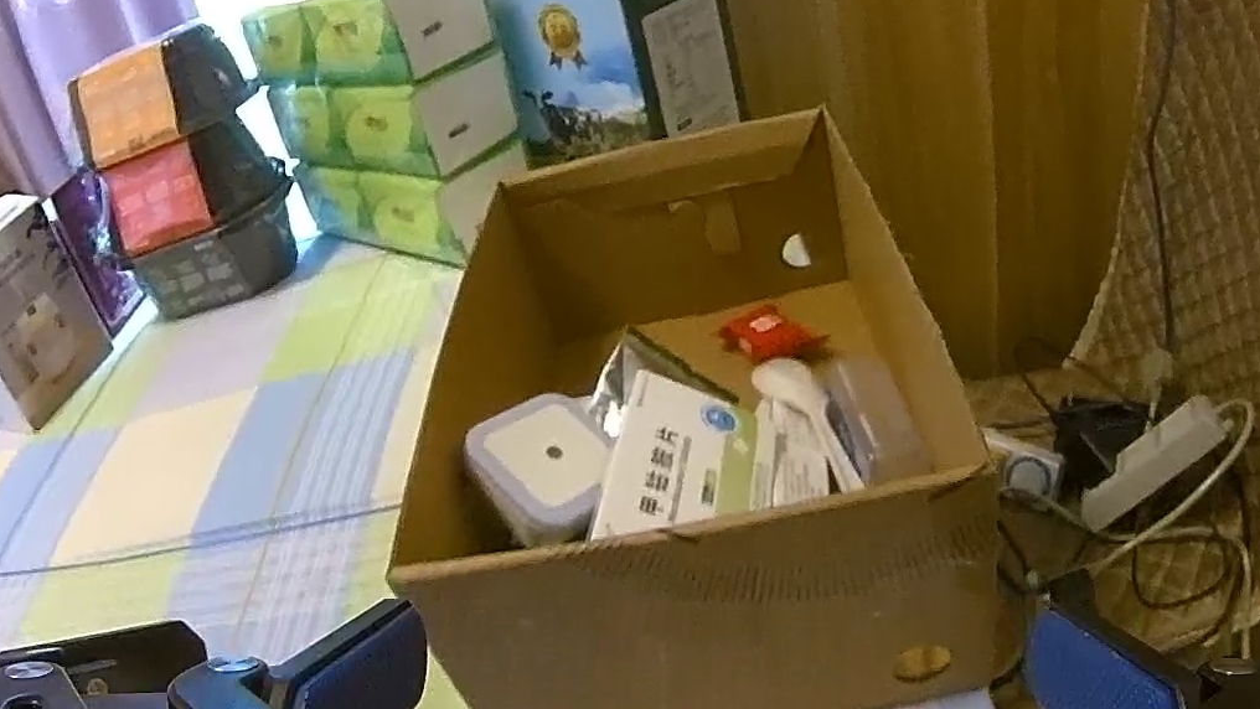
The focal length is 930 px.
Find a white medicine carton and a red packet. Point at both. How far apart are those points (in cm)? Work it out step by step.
White medicine carton: at (671, 479), depth ≈ 38.2 cm
Red packet: at (770, 332), depth ≈ 55.5 cm
Offset in the image plane ≈ 8.5 cm
Depth offset = 55.5 - 38.2 = 17.3 cm
Straight-line distance = sqrt(offset in the image plane^2 + depth offset^2) = sqrt(8.5^2 + 17.3^2) = 19.3 cm
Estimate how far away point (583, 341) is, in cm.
62.6
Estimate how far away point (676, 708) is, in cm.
35.5
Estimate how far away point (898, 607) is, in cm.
32.7
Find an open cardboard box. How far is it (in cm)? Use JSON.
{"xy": [708, 634], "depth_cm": 32.7}
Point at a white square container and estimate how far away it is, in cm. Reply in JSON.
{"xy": [547, 454], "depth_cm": 40.5}
